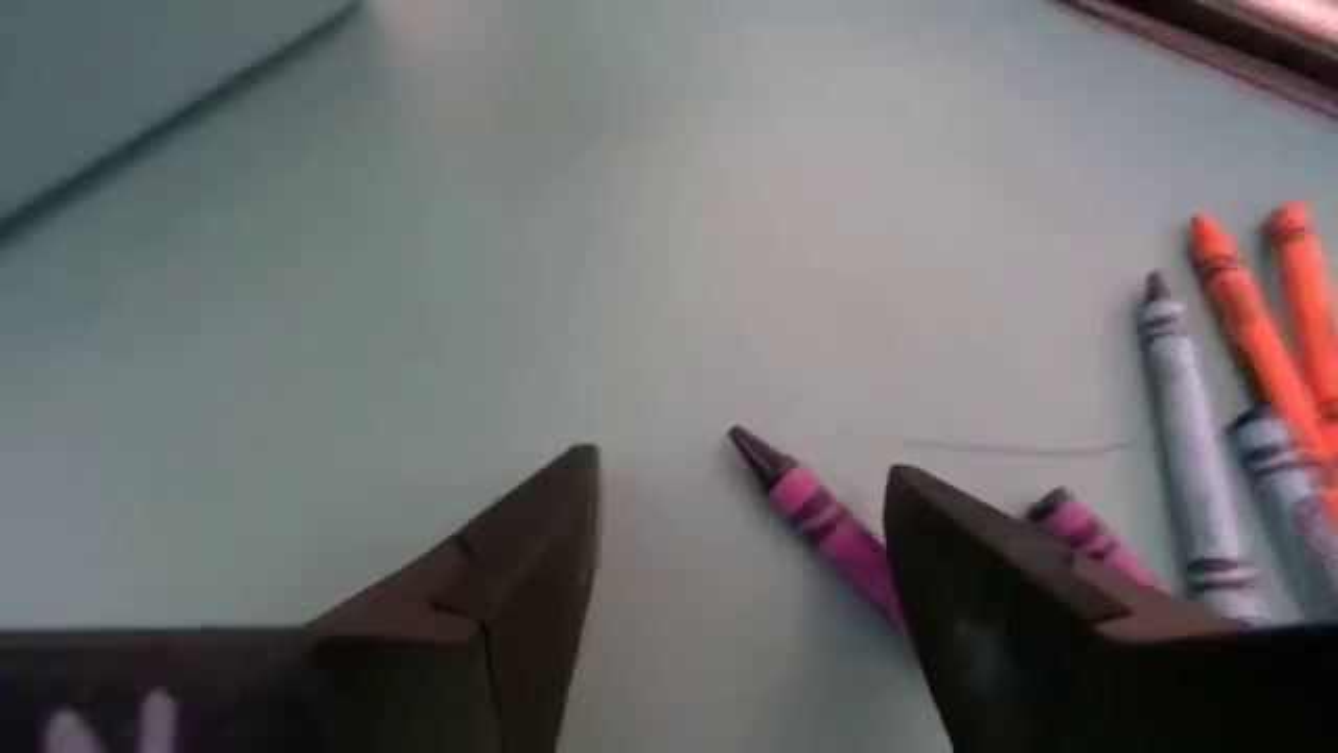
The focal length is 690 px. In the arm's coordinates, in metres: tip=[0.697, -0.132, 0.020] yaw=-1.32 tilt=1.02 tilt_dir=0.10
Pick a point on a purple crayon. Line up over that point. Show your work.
Purple crayon: at (812, 519)
Where the gripper would land: (745, 499)
Gap right in the image ≈ 0.010 m
Gap up in the image ≈ -0.004 m
Image right, in the arm's axes = (cos(yaw), sin(yaw)) = (cos(-1.32), sin(-1.32)) = (0.248, -0.969)
Image up, in the arm's axes = (-sin(yaw), cos(yaw)) = (0.969, 0.248)
Move = gap right · image right + gap up · image up = 0.010 · (0.248, -0.969) + (-0.004) · (0.969, 0.248) = (-0.001, -0.011) m
Target = tip + move = (0.697, -0.132) + (-0.001, -0.011) = (0.696, -0.143) m
Distance to move = √((-0.001)² + (-0.011)²) = 0.011 m
Lined up before moving (within 0.02 m)? 0.011 < 0.02, so yes
